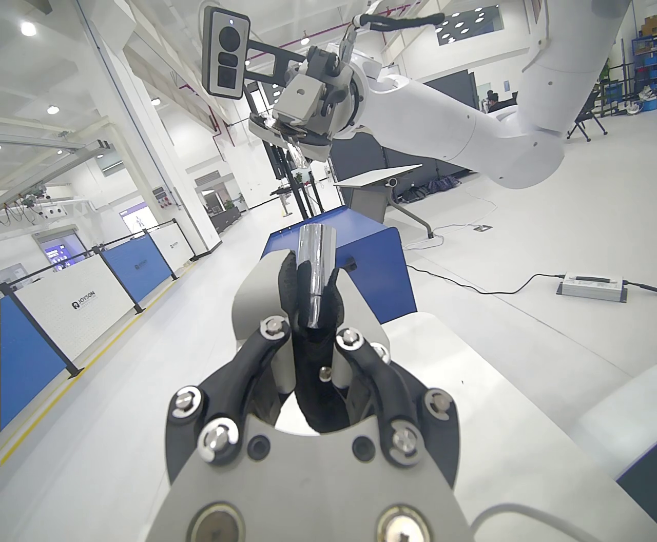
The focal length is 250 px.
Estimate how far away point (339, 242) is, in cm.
67.9
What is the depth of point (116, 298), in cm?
350.1
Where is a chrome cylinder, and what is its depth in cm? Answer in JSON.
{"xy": [315, 271], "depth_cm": 12.0}
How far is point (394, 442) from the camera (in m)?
0.058
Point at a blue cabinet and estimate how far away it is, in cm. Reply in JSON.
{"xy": [360, 257], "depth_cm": 64.1}
